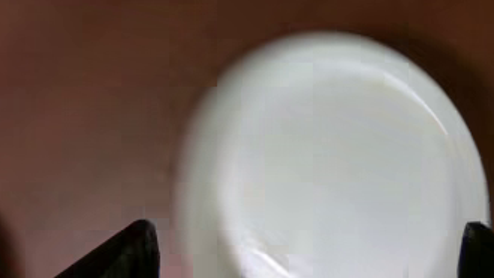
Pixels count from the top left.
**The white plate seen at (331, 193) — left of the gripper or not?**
No.

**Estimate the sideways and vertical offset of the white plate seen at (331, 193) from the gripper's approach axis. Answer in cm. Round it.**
Right 1 centimetre, then down 11 centimetres.

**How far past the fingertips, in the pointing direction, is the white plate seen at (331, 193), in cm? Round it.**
Approximately 16 centimetres.

